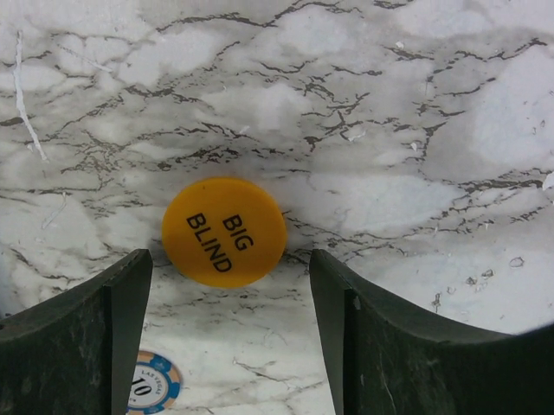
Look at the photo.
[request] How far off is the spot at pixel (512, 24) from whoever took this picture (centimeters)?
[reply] 12.4
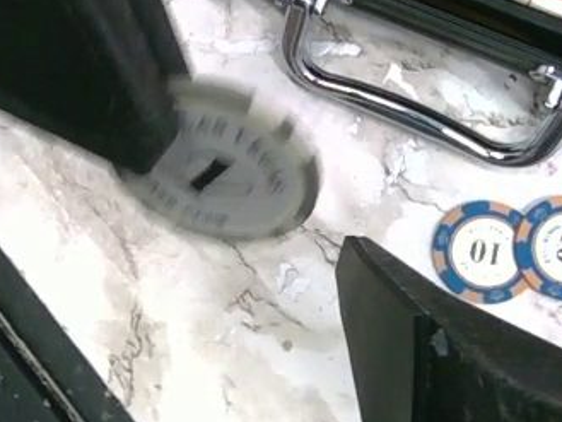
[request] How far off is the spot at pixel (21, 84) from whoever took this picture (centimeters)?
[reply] 11.3
